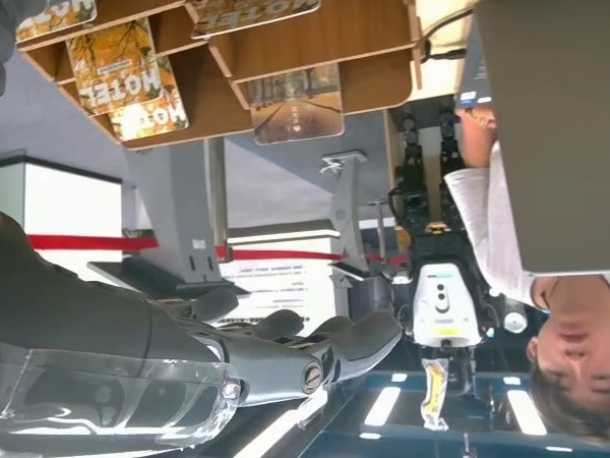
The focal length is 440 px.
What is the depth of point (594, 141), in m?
0.294
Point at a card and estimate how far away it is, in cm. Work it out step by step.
Location: (295, 99)
Edges: (251, 111), (341, 98)
Size in the image = √((341 - 251)² + (111 - 98)²) = 91 px
True size ≈ 5.3 cm
Distance = focal length · true size / size in the image = 440 · 5.3 / 91 = 25.6 cm
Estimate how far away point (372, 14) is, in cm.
22.1
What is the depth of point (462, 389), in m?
2.096
